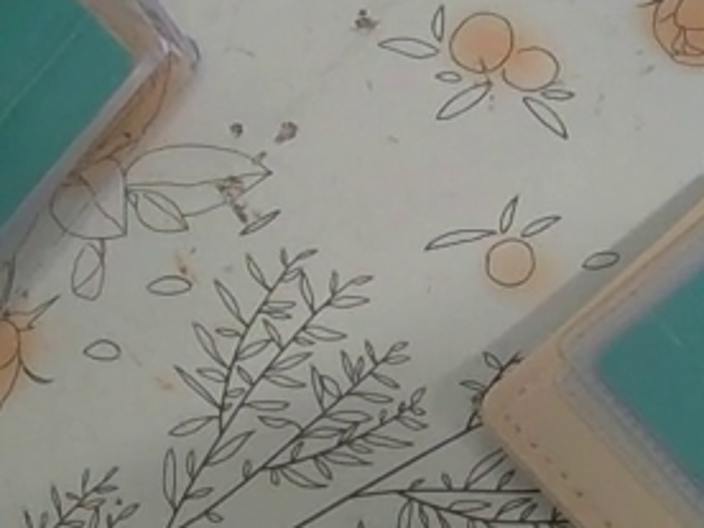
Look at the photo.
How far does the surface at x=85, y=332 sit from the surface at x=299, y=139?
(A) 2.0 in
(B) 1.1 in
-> (A)
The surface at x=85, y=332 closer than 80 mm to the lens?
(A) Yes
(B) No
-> (B)
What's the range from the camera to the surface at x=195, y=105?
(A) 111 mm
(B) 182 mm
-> (B)
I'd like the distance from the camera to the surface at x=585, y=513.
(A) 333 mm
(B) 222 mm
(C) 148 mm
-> (C)
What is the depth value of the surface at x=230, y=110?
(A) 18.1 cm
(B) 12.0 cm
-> (A)
